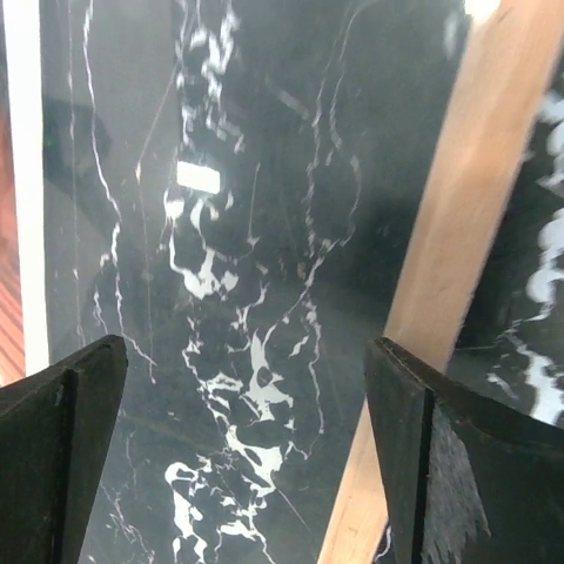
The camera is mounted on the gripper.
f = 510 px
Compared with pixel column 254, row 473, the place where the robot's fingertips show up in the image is higher.
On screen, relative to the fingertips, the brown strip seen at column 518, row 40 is higher.
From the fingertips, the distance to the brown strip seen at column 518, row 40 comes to 11 cm.
